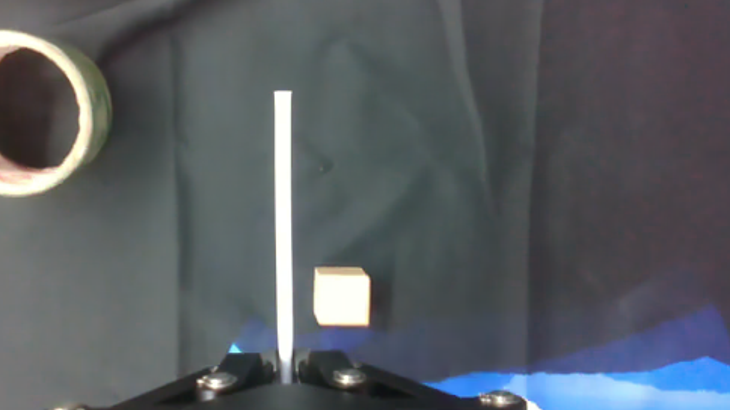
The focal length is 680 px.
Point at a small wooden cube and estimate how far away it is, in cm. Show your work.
Pixel: (341, 282)
Opposite edges: (342, 267), (342, 324)
Size in the image = 324 − 267 = 57 px
Real size ≈ 3.5 cm
Depth = focal length × real size ÷ size in the image = 680 × 3.5 ÷ 57 = 41.8 cm
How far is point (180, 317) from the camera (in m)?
0.443
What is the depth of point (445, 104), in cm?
45.0
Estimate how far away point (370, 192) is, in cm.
44.9
